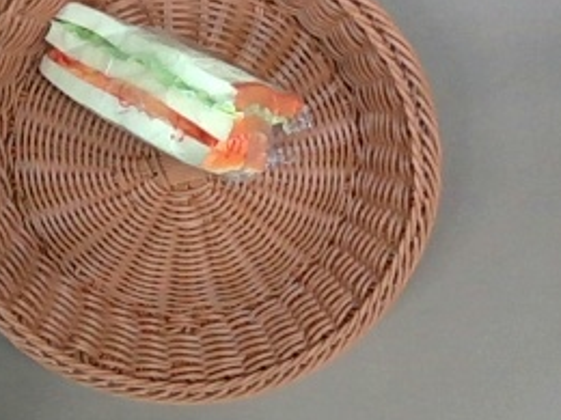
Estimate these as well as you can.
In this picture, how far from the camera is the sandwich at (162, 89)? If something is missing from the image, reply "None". 42.6 centimetres
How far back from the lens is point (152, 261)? 52.3 centimetres
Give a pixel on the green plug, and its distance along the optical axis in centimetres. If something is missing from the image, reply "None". None
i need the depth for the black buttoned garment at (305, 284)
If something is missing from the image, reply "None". None
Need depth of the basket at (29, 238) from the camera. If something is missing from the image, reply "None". 50.4 centimetres
